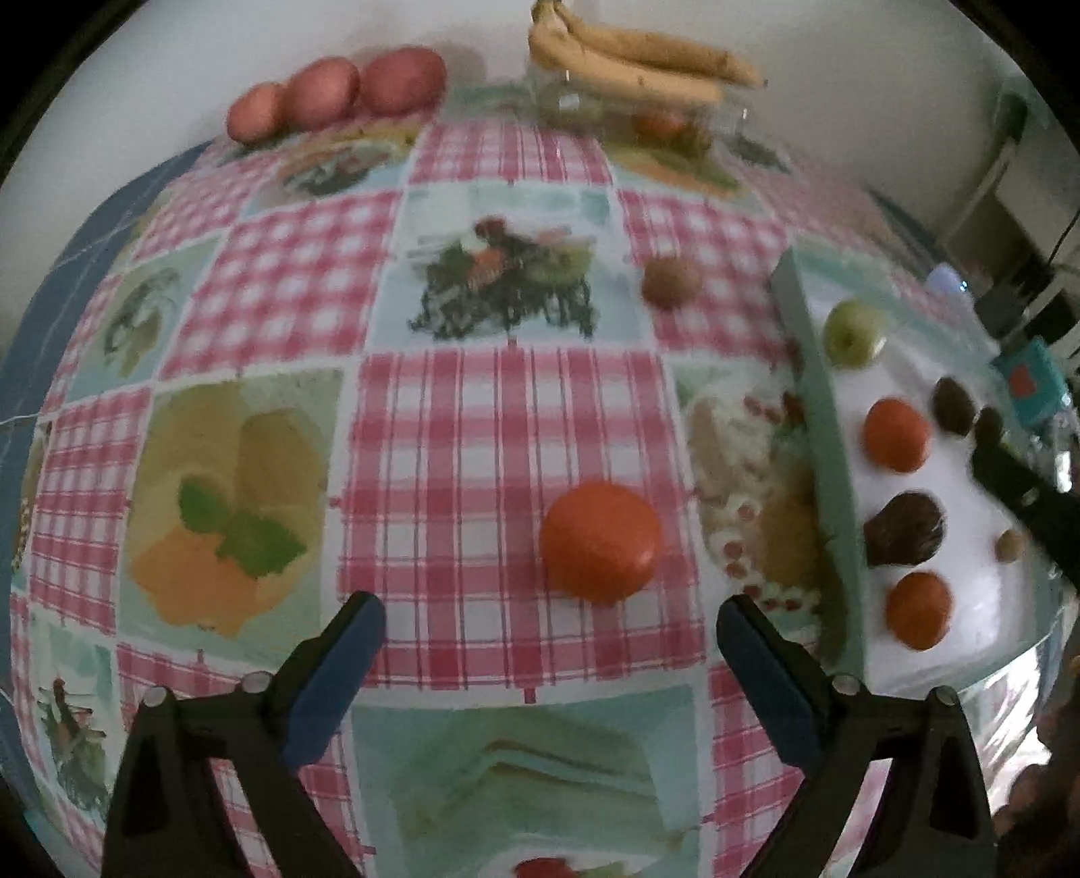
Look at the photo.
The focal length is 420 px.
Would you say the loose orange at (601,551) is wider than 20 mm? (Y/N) Y
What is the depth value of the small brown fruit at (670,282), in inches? 6.6
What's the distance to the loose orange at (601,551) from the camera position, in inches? 4.4
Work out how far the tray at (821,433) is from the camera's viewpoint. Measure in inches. 5.8
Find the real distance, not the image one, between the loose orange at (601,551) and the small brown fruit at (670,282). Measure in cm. 12.9
